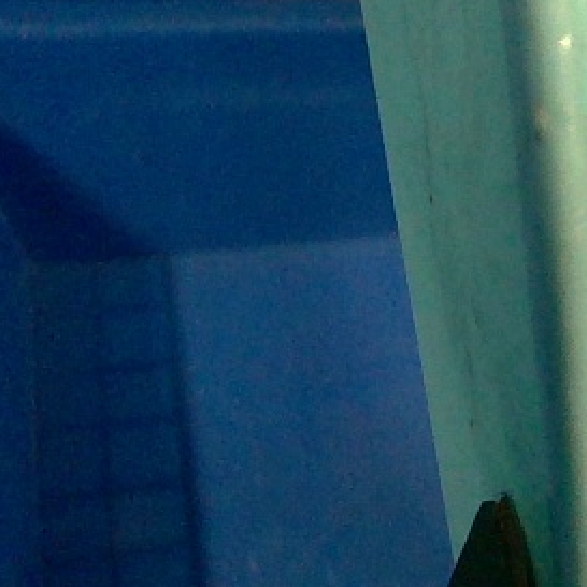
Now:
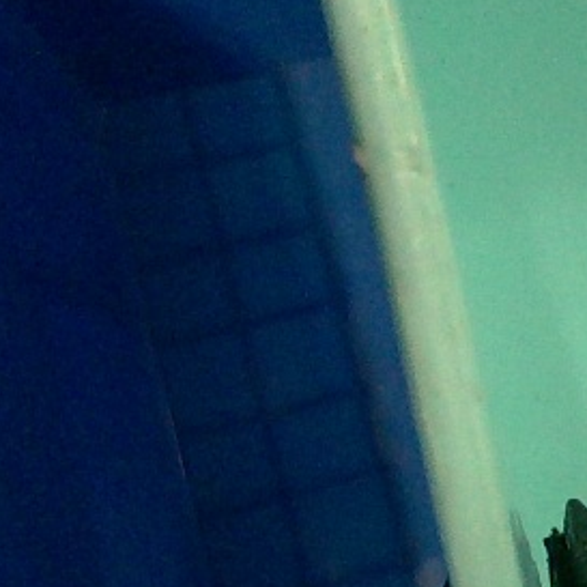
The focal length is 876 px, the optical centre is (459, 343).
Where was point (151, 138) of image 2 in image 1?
[67, 291]
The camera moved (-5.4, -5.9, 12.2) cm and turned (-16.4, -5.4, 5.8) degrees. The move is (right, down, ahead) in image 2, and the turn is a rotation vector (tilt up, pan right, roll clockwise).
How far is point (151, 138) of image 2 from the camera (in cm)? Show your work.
In image 1: (67, 291)
Lens distortion: small
With the camera's turn undone = (67, 291) rotated by (16.4, 5.4, -5.8) degrees = (129, 73)
Disparity in y = 73 - 138 = -65 px
Pixels from centre = 73 - 343 = -270 px
Depth = (focal length × move down - pixels from centre × move ahead) / disparity = (876 × (-5.9) - (-270) × 12.2) / (-65) = (-5168.4 - (-3294)) / (-65) = -1874.4 / (-65) = 28.8 cm
